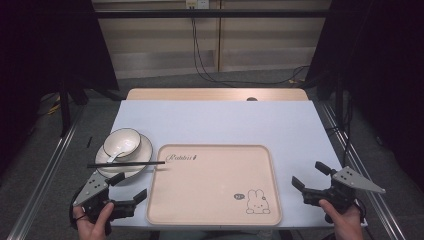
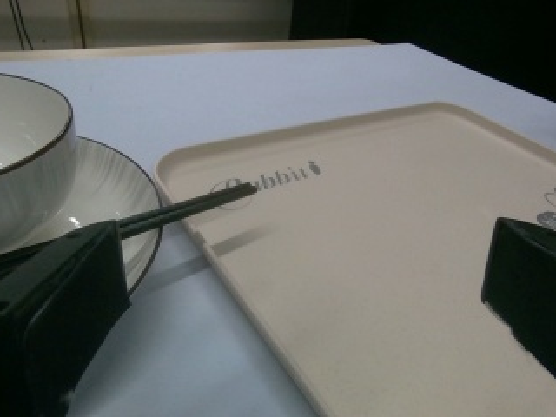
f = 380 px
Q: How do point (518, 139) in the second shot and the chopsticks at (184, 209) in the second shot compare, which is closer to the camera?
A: The chopsticks at (184, 209) in the second shot.
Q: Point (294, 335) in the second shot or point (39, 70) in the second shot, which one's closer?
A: Point (294, 335) in the second shot.
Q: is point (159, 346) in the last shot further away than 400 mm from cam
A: No.
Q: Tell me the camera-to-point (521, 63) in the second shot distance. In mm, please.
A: ~787 mm.
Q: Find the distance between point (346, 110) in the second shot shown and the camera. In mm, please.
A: ~416 mm.
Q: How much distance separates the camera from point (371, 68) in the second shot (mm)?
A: ~554 mm.
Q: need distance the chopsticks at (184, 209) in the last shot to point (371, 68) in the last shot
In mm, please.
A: ~456 mm.
